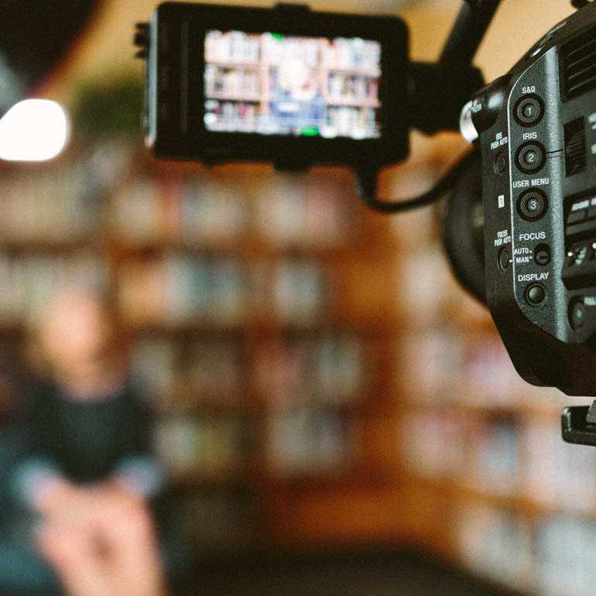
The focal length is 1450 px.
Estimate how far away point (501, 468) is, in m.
5.254
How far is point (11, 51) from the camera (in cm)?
210.3
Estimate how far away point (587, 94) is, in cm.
111.4
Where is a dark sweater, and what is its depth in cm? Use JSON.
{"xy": [83, 432], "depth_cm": 461.7}
